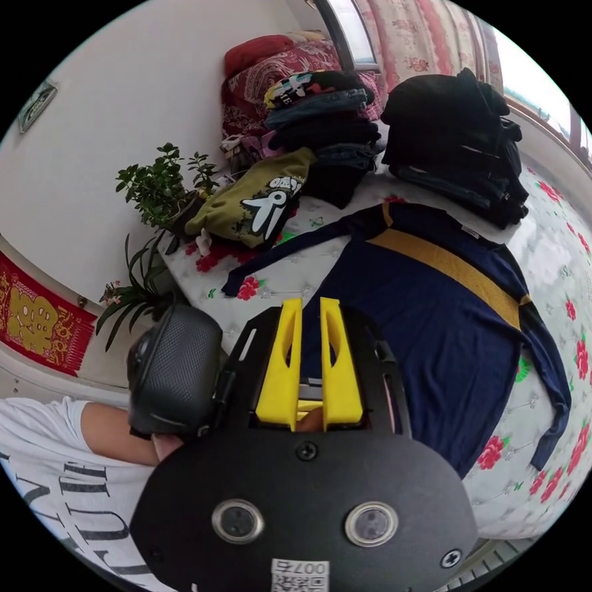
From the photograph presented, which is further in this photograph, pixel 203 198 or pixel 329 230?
pixel 203 198

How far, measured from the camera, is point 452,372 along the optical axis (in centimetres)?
28.9

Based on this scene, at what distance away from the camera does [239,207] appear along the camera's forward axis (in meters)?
0.49

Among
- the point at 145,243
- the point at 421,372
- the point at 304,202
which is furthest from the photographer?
the point at 145,243

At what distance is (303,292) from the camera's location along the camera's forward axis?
0.49 m

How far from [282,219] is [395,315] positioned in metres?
0.45

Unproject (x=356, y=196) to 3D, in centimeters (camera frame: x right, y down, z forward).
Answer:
(22.0, -36.3, 61.3)

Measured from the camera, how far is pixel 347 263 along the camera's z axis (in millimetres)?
486

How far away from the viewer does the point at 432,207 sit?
47.9cm

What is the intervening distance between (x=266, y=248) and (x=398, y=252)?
0.40 metres

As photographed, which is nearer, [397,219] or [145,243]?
[397,219]

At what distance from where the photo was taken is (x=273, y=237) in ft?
1.94

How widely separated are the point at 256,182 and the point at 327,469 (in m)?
0.69

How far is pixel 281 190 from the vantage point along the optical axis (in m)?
0.52

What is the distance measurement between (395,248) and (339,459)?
0.54m

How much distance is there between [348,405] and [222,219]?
551mm

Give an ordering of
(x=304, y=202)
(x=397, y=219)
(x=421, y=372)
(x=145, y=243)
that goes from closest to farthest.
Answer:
(x=421, y=372)
(x=397, y=219)
(x=304, y=202)
(x=145, y=243)

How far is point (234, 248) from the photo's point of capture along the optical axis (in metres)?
0.66

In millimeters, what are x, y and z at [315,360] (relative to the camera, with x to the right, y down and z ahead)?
(43, 140, 392)

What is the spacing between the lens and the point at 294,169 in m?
0.55

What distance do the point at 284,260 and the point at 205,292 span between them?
294mm

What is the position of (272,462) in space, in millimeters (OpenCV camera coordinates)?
(-7, 46, 39)

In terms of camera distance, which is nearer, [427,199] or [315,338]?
[315,338]
